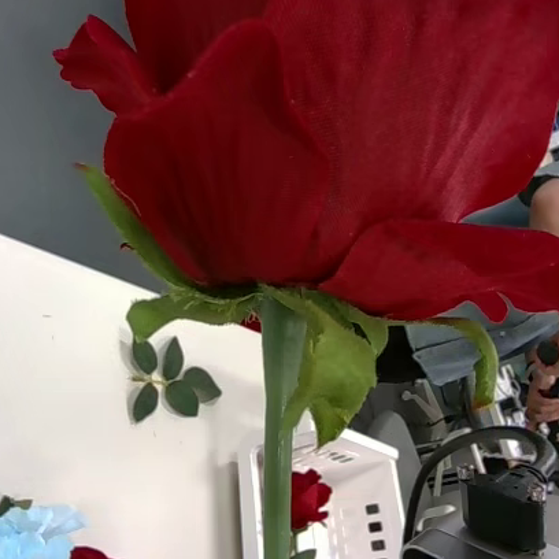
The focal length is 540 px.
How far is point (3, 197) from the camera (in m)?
1.428
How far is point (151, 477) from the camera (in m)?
0.542
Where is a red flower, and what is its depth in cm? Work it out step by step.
Pixel: (307, 502)
Opposite edges: (311, 470), (311, 522)
Apparent size = 522 - 470 = 52 px
Actual size ≈ 6.0 cm
Distance = focal length × actual size / apparent size = 540 × 6.0 / 52 = 62.3 cm
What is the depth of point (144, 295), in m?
0.624
